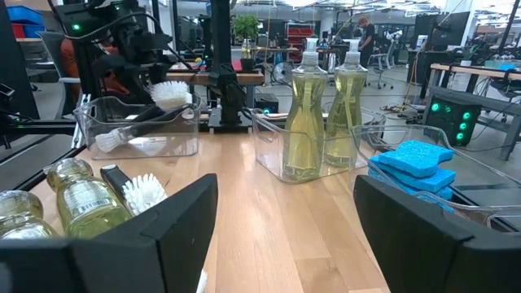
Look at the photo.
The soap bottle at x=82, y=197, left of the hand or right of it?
left
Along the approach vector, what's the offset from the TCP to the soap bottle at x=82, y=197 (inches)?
approximately 7.0 in
